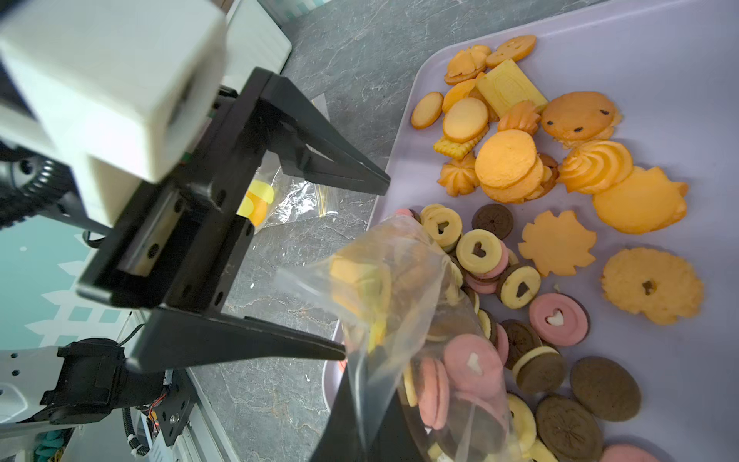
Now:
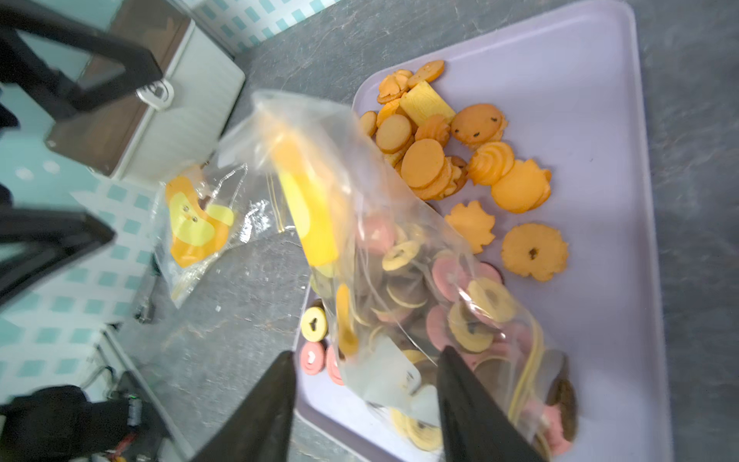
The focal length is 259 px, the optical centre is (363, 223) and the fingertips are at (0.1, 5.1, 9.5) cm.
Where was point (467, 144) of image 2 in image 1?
[561, 140]
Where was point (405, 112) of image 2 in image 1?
[481, 95]
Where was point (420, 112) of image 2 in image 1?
[502, 96]
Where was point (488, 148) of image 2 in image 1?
[596, 147]
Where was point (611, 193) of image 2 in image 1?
out of view
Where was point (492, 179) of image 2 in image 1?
[598, 187]
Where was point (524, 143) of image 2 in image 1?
[646, 145]
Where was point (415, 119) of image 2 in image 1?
[495, 105]
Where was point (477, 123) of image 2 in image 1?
[580, 115]
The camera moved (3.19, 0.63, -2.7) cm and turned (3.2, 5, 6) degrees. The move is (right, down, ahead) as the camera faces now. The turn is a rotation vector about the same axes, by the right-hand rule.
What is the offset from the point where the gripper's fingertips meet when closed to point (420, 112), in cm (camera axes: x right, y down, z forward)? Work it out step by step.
Same point in image 1: (502, 96)
Lens distortion: small
Without the rotation = (502, 96) rotated by (-3.2, -5, -6) degrees = (459, 106)
Disparity in x = 459 - 420 = 39 px
Pixels from centre = 459 - 363 = 96 px
Depth = (focal length * move right - pixels from centre * move ahead) / disparity = (259 * 3.19 - 96 * (-2.7)) / 39 = (826.21 - (-259.2)) / 39 = 1085.41 / 39 = 27.8 cm
Right of the camera: about 6.2 cm
Down from the camera: about -11.1 cm
From the fingertips = (right, down, depth) - fingertips = (6.2, -11.1, 27.8) - (0.1, 5.1, 9.5) = (6.1, -16.2, 18.3) cm
Between the fingers? no
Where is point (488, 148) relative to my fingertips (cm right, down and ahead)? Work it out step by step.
Same point in image 1: (596, 147)
Lens distortion: small
Without the rotation = (596, 147) rotated by (-3.2, -5, -6) degrees = (547, 146)
Disparity in x = 547 - 488 = 59 px
Pixels from centre = 547 - 363 = 184 px
Depth = (focal length * move right - pixels from centre * move ahead) / disparity = (259 * 3.19 - 184 * (-2.7)) / 59 = (826.21 - (-496.8)) / 59 = 1323.01 / 59 = 22.4 cm
Right of the camera: about 10.8 cm
Down from the camera: about -6.1 cm
From the fingertips = (right, down, depth) - fingertips = (10.8, -6.1, 22.4) - (0.1, 5.1, 9.5) = (10.7, -11.2, 12.9) cm
Between the fingers? no
